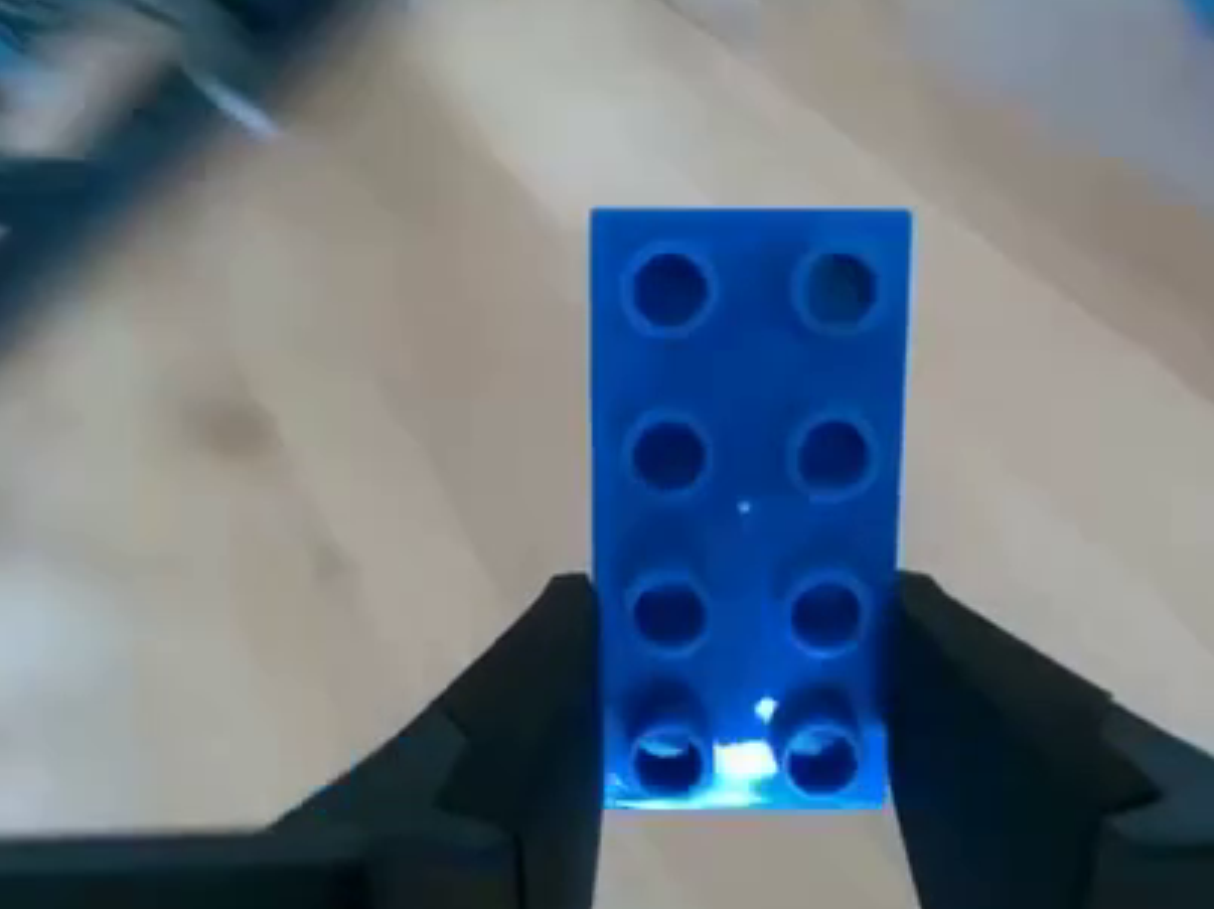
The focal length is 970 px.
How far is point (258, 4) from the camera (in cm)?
46.5
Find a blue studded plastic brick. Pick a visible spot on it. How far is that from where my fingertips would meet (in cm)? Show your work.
Where the fingertips would meet: at (753, 618), depth ≈ 10.9 cm
Blue studded plastic brick: at (747, 297), depth ≈ 9.5 cm
Forward = object depth - fingertip depth = 9.5 - 10.9 = -1.4 cm
Right of the fingertips ≈ -0.2 cm
Down from the fingertips ≈ -3.4 cm
Distance = sqrt(forward^2 + right^2 + down^2) = sqrt((-1.4)^2 + (-0.2)^2 + (-3.4)^2) = 3.7 cm
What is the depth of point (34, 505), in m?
0.42
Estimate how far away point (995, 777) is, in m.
0.07
